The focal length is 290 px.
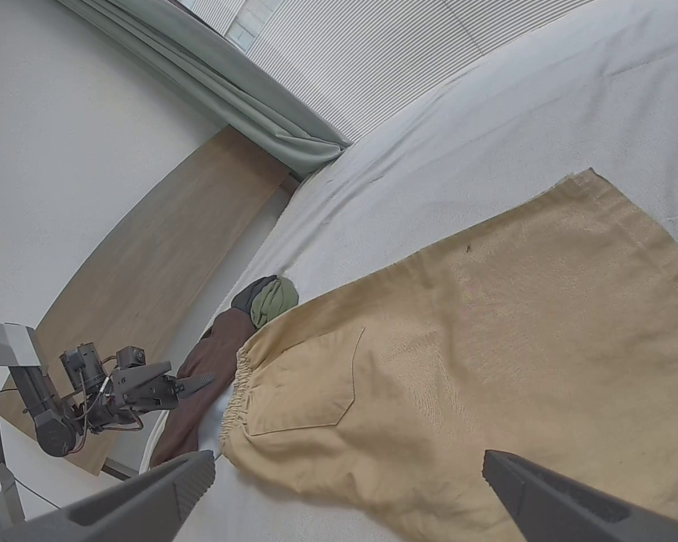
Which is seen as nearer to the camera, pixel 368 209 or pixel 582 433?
pixel 582 433

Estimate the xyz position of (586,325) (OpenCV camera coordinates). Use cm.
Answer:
(15.6, 2.9, 14.6)

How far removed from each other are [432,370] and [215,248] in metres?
1.062

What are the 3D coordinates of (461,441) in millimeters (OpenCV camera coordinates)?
(79, 108, 158)

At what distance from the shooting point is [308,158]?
128.7 cm

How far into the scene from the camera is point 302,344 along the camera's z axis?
0.353 meters

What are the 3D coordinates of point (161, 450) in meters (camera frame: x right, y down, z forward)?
(-0.292, 0.281, 0.373)

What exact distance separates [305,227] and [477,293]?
615mm

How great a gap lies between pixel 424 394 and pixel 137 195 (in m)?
1.224

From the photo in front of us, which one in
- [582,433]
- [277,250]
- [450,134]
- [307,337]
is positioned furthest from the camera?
[277,250]

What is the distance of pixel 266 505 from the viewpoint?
9.44 inches

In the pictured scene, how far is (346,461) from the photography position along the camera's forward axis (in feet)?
0.683

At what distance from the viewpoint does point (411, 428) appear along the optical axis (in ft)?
0.602

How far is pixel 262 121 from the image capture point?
1209 mm

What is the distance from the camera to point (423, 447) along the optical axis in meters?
0.167

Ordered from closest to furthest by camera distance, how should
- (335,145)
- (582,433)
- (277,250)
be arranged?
1. (582,433)
2. (277,250)
3. (335,145)

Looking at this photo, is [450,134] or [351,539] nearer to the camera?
[351,539]

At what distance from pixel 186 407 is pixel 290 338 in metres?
0.260

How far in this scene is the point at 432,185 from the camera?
431 millimetres

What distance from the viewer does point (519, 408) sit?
0.147 meters

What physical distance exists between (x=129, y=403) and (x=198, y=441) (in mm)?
154

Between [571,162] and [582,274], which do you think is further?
[571,162]

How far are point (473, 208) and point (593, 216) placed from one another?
145 millimetres
